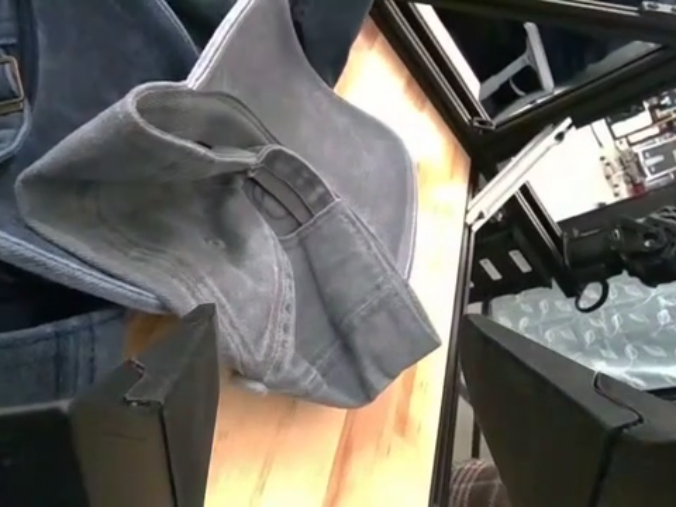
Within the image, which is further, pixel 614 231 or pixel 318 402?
pixel 614 231

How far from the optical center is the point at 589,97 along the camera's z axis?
480 millimetres

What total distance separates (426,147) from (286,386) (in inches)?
13.55

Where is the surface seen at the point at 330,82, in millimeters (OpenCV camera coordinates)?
(-6, -121, 322)

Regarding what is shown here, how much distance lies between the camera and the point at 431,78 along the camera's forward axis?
0.509m

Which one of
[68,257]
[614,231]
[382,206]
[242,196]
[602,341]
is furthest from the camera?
[602,341]

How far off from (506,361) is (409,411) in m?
0.263

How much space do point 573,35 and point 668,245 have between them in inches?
11.74

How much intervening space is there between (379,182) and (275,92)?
0.281 ft

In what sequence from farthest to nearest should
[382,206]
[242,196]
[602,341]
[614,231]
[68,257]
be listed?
1. [602,341]
2. [614,231]
3. [382,206]
4. [242,196]
5. [68,257]

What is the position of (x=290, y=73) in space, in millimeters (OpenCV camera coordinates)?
(-29, -110, 280)

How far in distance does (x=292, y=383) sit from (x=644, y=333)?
226.9cm

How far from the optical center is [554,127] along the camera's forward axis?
505 mm

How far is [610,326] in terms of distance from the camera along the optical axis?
6.958 feet

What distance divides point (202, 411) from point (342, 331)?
0.553 feet

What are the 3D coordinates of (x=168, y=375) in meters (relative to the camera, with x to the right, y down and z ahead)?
(-0.027, 0.019, 0.071)

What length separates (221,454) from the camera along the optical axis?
0.212 meters

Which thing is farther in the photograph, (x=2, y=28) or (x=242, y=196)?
(x=242, y=196)

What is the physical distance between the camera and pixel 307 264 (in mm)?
263

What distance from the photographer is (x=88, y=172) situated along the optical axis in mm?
145

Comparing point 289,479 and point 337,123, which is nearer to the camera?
point 289,479

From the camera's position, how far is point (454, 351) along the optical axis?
15.66 inches

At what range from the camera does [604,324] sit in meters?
2.140
